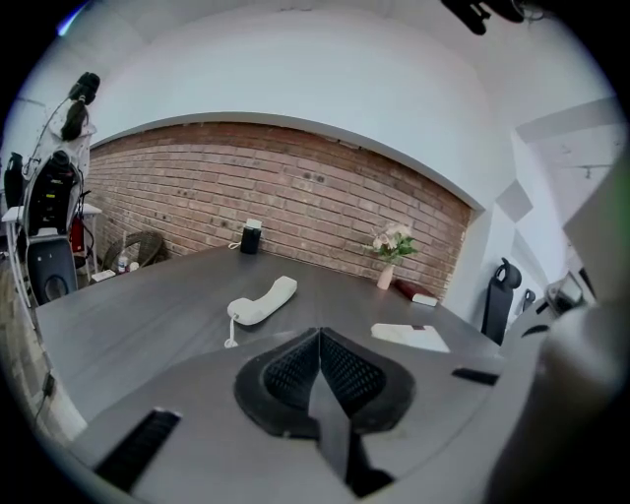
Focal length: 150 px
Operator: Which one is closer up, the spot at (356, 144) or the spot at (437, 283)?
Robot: The spot at (356, 144)
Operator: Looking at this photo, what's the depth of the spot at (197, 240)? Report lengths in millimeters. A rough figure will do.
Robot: 746 mm
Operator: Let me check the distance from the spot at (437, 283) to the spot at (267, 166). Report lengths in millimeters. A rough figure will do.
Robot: 1291 mm
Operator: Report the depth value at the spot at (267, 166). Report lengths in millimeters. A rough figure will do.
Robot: 699 mm
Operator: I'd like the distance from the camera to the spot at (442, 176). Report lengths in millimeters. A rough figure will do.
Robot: 609 mm
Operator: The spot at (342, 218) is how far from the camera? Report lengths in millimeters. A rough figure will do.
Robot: 759 mm
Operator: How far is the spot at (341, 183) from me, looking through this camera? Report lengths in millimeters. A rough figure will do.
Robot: 727 mm
